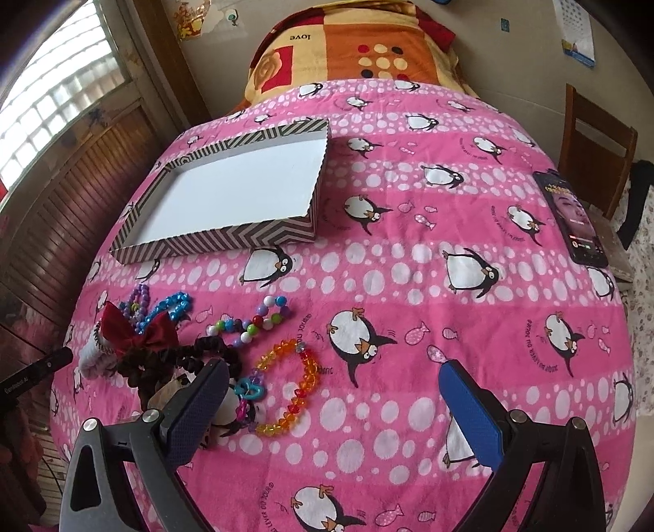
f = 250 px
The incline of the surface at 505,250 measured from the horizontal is 0 degrees.
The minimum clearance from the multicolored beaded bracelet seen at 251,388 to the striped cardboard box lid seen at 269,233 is 9.4 centimeters.
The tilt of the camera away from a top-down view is 36 degrees.
